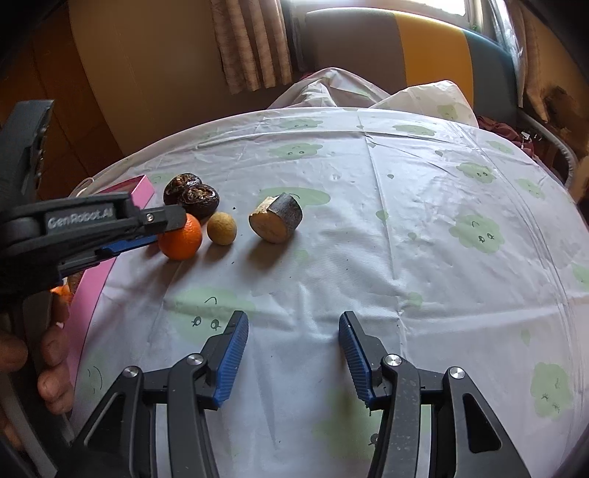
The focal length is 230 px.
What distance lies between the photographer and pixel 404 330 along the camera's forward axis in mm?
116

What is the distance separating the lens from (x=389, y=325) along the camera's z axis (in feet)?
0.393

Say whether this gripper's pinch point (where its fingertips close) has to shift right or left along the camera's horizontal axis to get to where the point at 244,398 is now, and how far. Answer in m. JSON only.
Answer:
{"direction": "left", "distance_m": 0.028}

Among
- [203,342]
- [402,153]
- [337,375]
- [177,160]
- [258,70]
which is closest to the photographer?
[337,375]

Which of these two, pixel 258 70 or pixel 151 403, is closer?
pixel 151 403

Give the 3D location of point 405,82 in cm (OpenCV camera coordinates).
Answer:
(47.1, -73.1, 64.8)

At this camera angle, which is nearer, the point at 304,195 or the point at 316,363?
the point at 316,363

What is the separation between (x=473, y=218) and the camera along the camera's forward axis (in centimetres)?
15.8

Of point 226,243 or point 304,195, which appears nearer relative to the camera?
point 226,243

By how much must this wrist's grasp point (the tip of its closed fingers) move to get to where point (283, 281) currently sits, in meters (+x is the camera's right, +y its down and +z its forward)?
(-0.007, -0.020, 0.022)

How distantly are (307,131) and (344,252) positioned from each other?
0.225 m

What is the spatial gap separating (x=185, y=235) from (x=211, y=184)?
0.358 feet

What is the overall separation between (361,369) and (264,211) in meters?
0.119

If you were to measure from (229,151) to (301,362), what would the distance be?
291 mm

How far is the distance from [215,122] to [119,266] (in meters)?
0.321

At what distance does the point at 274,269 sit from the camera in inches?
6.25

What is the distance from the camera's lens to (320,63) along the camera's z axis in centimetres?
65.4

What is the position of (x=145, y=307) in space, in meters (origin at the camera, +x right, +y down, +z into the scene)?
(-0.120, 0.042, 0.153)

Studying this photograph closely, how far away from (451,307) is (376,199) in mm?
113

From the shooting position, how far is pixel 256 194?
21.9cm

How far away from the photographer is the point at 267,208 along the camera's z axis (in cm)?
15.7

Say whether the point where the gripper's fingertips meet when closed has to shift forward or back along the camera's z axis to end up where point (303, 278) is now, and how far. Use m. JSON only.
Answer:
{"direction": "forward", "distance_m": 0.021}

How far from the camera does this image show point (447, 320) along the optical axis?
113 mm

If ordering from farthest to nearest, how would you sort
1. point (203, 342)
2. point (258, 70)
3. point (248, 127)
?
point (258, 70) > point (248, 127) > point (203, 342)

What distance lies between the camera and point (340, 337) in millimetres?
117

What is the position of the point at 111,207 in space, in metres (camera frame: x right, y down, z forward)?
(-0.080, -0.022, 0.075)

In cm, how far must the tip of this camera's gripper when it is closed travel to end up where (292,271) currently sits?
3.7
